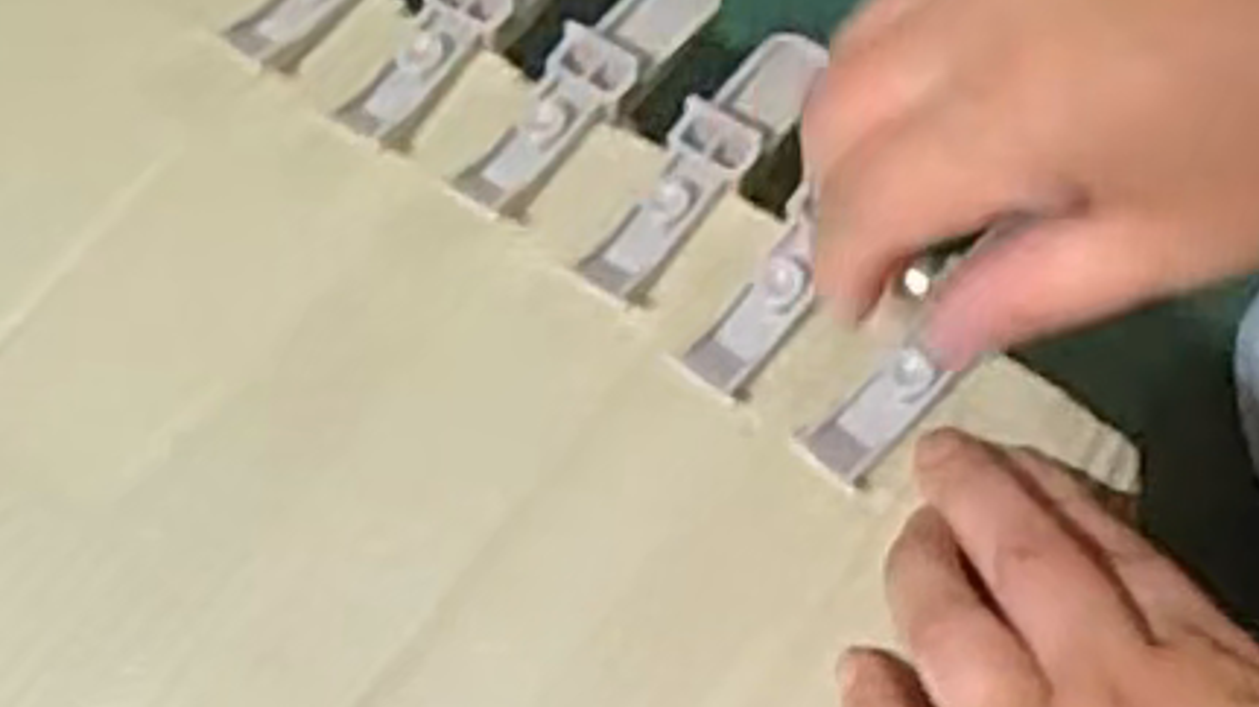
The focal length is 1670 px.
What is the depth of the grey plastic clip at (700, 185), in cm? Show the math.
Opposite edges: (807, 38), (593, 287)
Physical span: about 8.0 cm
Span in the image = sqrt((807 - 593)^2 + (287 - 38)^2) = 328 px
Distance = focal length * physical span / span in the image = 1670 * 8.0 / 328 = 40.7 cm
